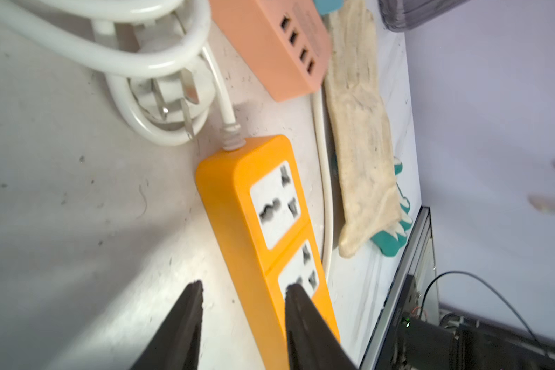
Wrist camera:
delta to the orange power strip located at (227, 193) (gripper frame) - Left: 1 centimetre, up: 3 centimetres and forward: 3 centimetres.
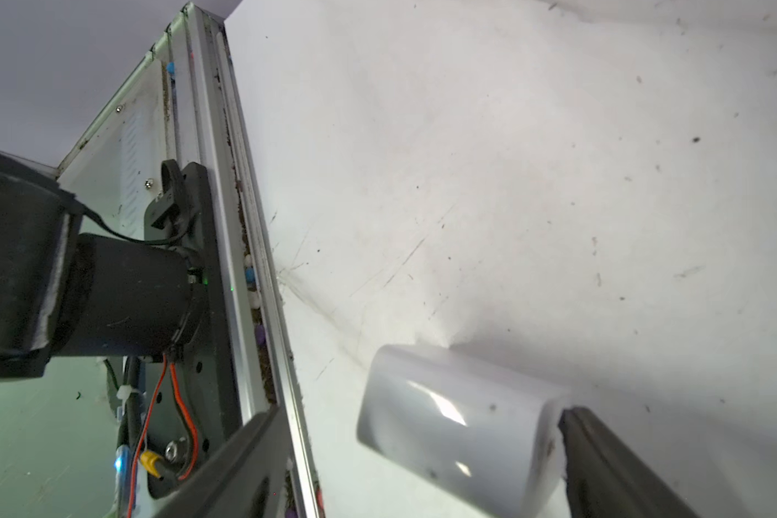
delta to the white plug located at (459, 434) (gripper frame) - Right: 1 centimetre, down: 0 centimetres and back: 0 centimetres.
